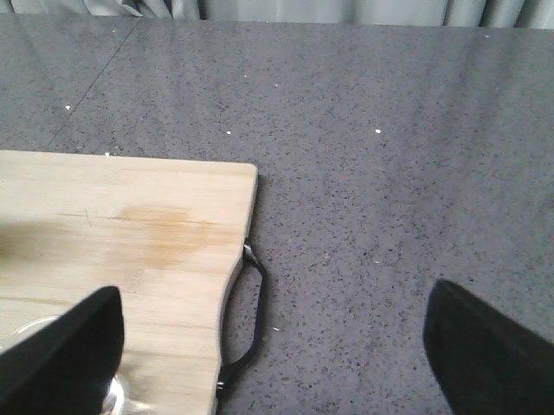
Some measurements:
For the arm to point straight at the black handle at pixel (x=229, y=371), its up/down shift in the gripper's own frame is 0.116 metres down.
The lateral move that lines the hand up with the black handle at pixel (x=229, y=371) is 0.030 metres left.
The forward distance from the fingertips along the approach axis to the black handle at pixel (x=229, y=371) is 0.105 metres.
